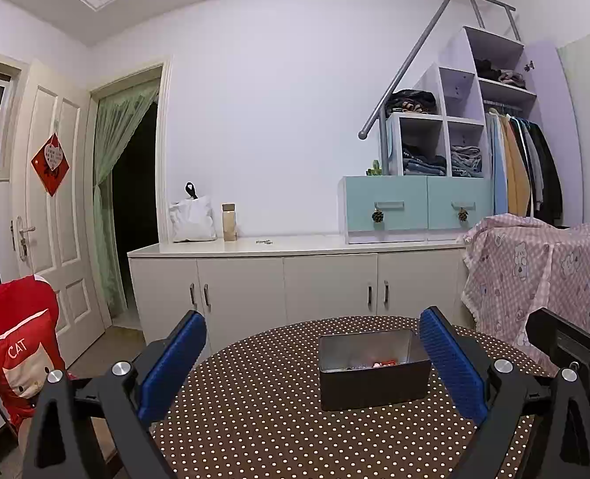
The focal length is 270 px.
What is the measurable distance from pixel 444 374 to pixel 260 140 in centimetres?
149.1

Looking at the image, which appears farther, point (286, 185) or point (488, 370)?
point (286, 185)

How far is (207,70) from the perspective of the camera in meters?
1.404

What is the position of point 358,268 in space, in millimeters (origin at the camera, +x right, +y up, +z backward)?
(243, -112, -1033)

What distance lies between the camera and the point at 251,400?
31.6cm

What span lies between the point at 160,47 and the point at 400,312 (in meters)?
2.219

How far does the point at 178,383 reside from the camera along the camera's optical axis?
8.1 centimetres

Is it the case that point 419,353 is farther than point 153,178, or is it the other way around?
point 153,178

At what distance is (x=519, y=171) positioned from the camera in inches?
35.94

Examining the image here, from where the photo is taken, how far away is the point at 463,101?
112.4 cm

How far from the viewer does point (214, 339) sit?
3.700ft

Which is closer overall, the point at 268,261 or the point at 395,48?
the point at 268,261

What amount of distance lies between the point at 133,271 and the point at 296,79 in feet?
4.357

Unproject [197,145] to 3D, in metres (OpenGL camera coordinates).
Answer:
(-0.579, 0.547, -1.467)

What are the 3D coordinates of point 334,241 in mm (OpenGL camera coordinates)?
(179, -9, -1238)

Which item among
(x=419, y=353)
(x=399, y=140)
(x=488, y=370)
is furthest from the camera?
(x=399, y=140)

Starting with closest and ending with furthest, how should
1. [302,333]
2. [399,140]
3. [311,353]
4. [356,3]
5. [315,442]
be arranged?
[315,442] → [311,353] → [302,333] → [399,140] → [356,3]

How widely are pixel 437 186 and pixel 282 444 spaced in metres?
1.128

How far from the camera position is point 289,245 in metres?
1.178

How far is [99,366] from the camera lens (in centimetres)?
128.3

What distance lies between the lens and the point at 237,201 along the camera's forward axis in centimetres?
148.3

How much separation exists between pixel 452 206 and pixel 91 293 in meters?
2.436

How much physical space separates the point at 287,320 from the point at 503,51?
1913 mm
